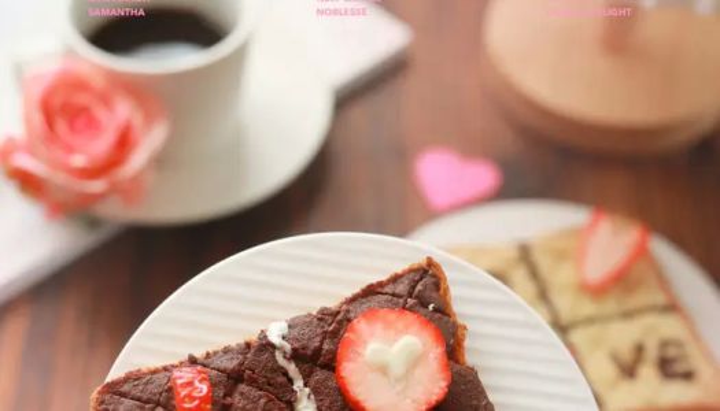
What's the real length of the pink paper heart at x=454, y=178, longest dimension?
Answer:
About 3.7cm.
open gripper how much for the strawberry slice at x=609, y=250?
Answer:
Just about 2.4cm.
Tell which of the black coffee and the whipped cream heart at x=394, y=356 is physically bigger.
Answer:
The black coffee.
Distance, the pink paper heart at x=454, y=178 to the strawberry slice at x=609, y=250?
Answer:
Somewhere around 7.3cm.
